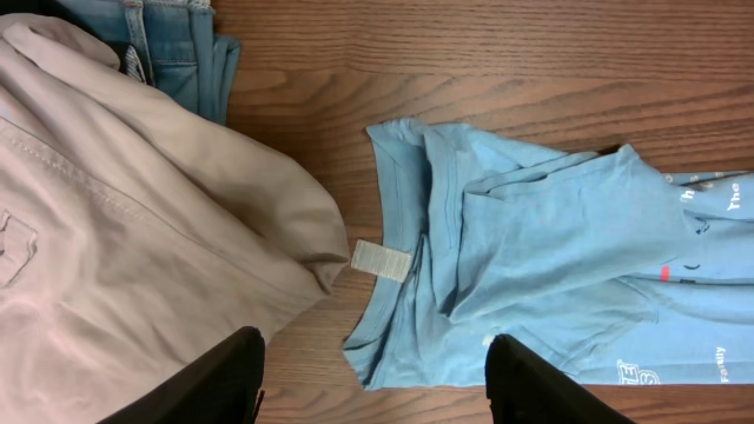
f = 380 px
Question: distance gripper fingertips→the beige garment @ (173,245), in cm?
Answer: Approximately 18.1 centimeters.

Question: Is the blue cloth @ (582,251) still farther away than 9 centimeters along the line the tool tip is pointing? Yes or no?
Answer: yes

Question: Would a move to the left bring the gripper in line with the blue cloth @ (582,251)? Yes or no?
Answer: no

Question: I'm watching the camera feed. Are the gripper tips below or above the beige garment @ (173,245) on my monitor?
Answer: Below.

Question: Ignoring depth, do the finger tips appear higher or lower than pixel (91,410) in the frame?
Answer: Higher.

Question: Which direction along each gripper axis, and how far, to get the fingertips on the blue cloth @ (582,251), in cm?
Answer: Right by 17.5 centimeters, down by 10.0 centimeters, forward by 20.7 centimeters.

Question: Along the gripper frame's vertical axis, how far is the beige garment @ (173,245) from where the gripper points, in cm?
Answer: Down by 4.6 centimeters.

